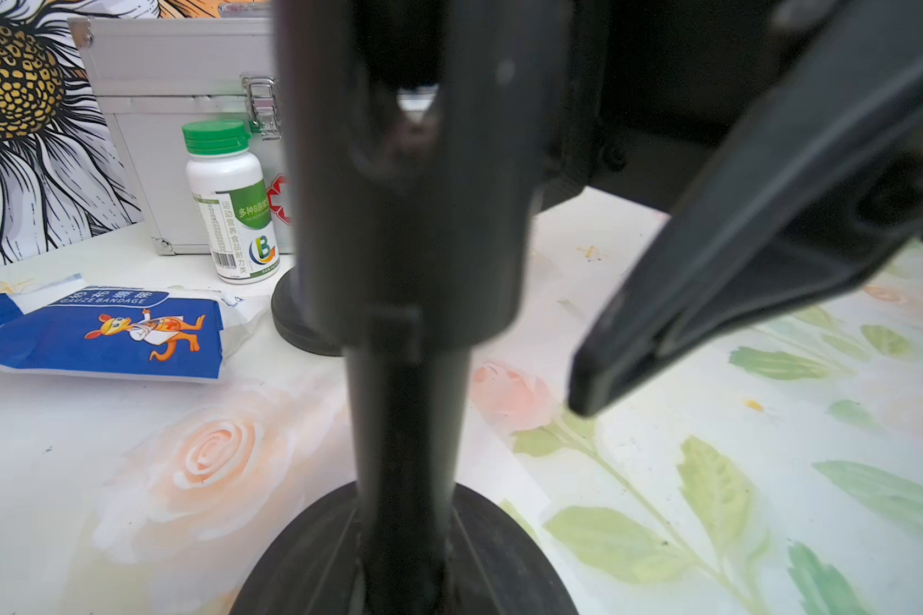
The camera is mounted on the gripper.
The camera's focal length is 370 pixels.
* **the green cap forward separation from the fingertips along the gripper's pointing direction:** 9 in.
* **remaining gripper advance to the blue gauze packet:** 4 in.
* **sideways and up-down end effector shift to the green cap:** Left by 5 in / up by 3 in.
* **the blue gauze packet horizontal side vs hand:** Left.
